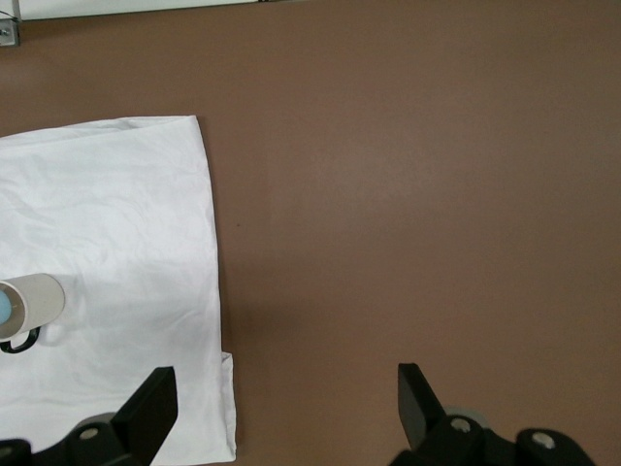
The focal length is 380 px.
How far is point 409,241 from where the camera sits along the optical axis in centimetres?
64.0

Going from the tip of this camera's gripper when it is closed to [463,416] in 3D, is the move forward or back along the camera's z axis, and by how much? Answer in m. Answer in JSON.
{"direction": "back", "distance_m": 0.056}

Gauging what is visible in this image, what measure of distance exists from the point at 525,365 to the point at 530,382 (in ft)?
0.101

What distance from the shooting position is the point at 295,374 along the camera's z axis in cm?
65.8

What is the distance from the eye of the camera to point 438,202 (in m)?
0.636

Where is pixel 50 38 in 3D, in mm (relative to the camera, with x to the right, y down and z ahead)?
(-449, -336, 638)

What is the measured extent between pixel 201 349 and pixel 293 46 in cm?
53.7

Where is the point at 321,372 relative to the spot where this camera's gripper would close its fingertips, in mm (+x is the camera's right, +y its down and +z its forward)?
(26, 181, 492)

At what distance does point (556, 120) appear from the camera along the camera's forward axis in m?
0.624

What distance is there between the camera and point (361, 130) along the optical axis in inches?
24.92

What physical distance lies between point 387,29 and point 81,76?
1.729 ft

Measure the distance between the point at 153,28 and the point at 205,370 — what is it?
0.587 metres

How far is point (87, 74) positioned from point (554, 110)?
0.795 metres

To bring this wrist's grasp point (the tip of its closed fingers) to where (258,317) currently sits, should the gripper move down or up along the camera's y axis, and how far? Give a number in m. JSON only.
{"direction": "down", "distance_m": 0.085}

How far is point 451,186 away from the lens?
2.080ft

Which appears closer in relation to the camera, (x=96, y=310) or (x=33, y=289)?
(x=33, y=289)

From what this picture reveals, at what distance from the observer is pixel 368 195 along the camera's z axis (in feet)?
2.094

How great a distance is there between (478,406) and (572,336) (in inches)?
7.94

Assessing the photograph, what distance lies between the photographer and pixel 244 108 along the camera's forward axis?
636mm

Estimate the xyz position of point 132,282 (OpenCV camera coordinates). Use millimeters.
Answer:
(-311, 82, 645)

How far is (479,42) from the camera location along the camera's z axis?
621mm

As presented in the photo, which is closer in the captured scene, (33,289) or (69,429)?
(33,289)

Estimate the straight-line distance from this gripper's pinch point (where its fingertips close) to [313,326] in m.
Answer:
0.499

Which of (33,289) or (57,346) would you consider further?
(57,346)

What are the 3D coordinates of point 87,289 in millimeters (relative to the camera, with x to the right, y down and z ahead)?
(-390, 96, 646)
